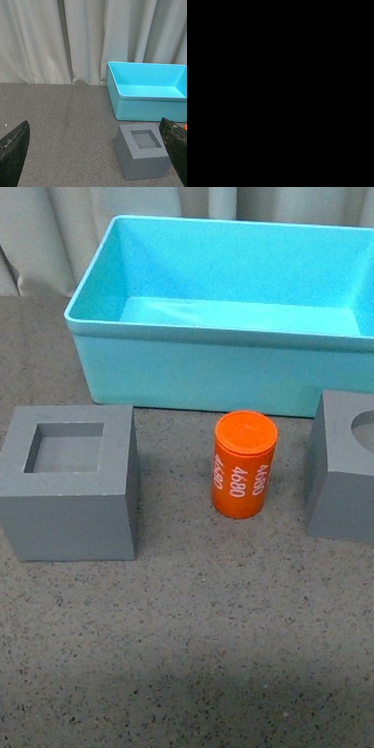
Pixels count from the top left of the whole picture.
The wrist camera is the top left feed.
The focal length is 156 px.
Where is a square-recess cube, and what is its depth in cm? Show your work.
Pixel: (142, 149)
Opposite edges: (132, 124), (150, 178)
Size in the image = sqrt((150 - 132)^2 + (178 - 124)^2) = 57 px
True size: about 11.9 cm
Distance = focal length * true size / size in the image = 156 * 11.9 / 57 = 32.6 cm
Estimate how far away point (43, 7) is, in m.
0.509
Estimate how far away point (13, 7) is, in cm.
51.8
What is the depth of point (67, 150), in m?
0.393
